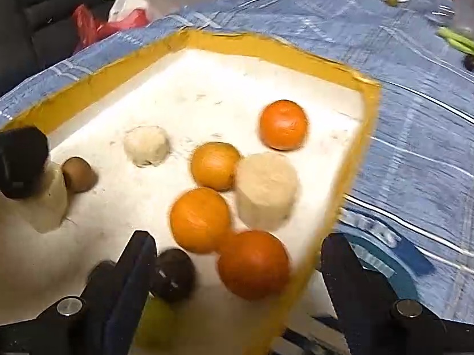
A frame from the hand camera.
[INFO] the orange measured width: 3 centimetres
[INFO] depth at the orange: 15 centimetres
